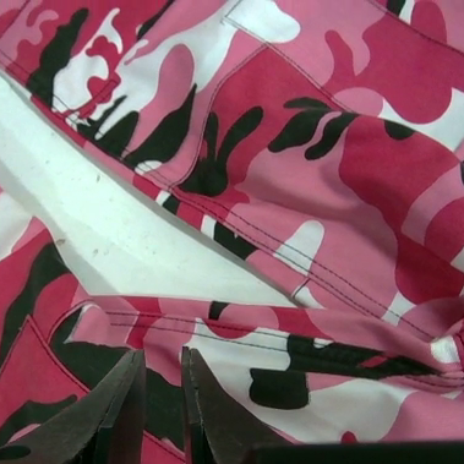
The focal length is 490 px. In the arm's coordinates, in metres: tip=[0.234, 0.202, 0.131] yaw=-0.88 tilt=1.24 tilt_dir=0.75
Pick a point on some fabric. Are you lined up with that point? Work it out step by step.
Fabric: at (369, 147)
Where the gripper would land, going straight down: (210, 405)
Error right in the image ≈ 0.086 m
Error up in the image ≈ 0.112 m
Image right, in the arm's axes = (cos(yaw), sin(yaw)) = (cos(-0.88), sin(-0.88)) = (0.637, -0.771)
Image up, in the arm's axes = (-sin(yaw), cos(yaw)) = (0.771, 0.637)
Move = error right × image right + error up × image up = 0.086 × (0.637, -0.771) + 0.112 × (0.771, 0.637) = (0.141, 0.005) m
Target = tip + move = (0.234, 0.202) + (0.141, 0.005) = (0.375, 0.207) m
Distance to move = √(0.141² + 0.005²) = 0.141 m
Lined up (within 0.02 m)? 0.141 ≥ 0.02, so no
